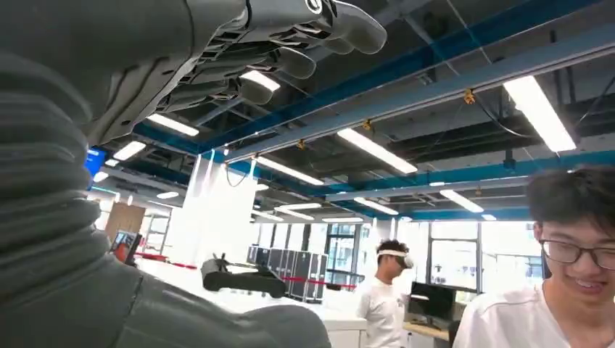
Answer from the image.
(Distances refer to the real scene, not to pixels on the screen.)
Prompt: Let me check the distance from pixel (217, 270) to pixel (217, 289).
Response: Approx. 37 mm

Prompt: Estimate the camera's range to pixel (217, 270).
Response: Approx. 631 mm

Prompt: Checking: how far is pixel (268, 287) from my camera right now?
Response: Approx. 652 mm

